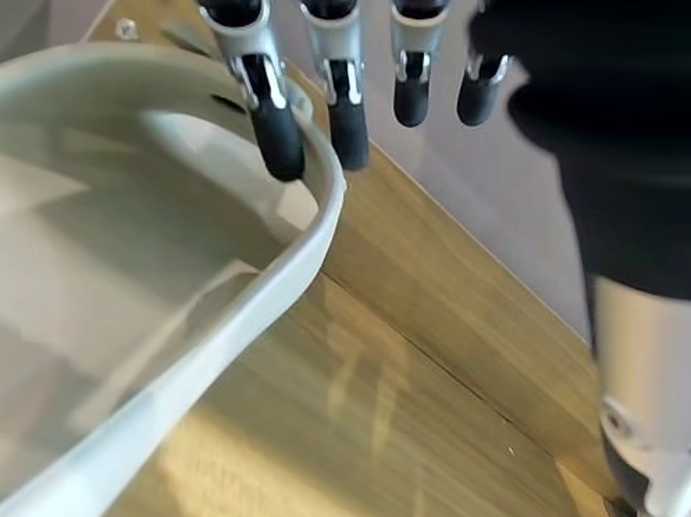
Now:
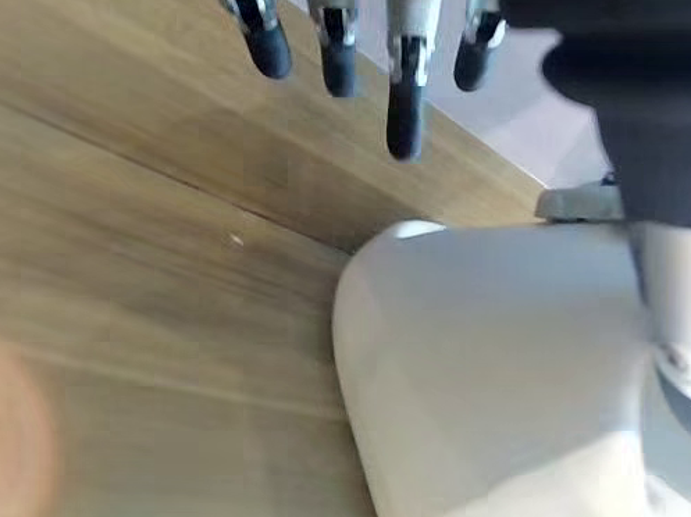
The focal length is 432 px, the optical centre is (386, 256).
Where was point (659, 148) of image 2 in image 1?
on the gripper
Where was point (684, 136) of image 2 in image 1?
on the gripper
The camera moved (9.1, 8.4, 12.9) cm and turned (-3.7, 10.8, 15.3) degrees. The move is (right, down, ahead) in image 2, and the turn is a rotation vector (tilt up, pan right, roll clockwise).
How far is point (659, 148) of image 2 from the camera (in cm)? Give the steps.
Match in image 1: it moves with the camera, so can't triangulate
Depth by eye ~ 6.0 cm
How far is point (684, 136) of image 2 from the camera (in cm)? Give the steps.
Match in image 1: it moves with the camera, so can't triangulate
Depth by eye ~ 5.7 cm
